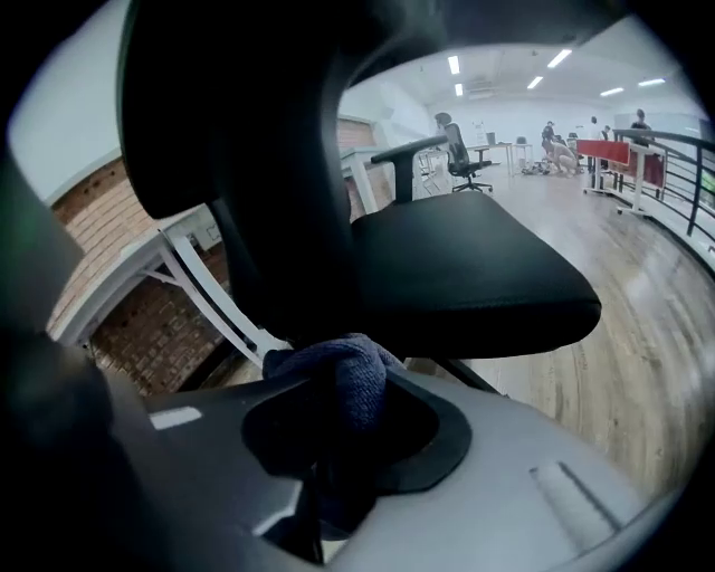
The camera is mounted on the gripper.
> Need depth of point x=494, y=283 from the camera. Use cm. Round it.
14 centimetres
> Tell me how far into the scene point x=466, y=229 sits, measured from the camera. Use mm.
250 millimetres
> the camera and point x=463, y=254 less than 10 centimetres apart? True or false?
False
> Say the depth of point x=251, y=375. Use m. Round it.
0.72 metres
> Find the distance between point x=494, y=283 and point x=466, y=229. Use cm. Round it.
15 centimetres
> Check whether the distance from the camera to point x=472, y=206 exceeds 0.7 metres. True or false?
False
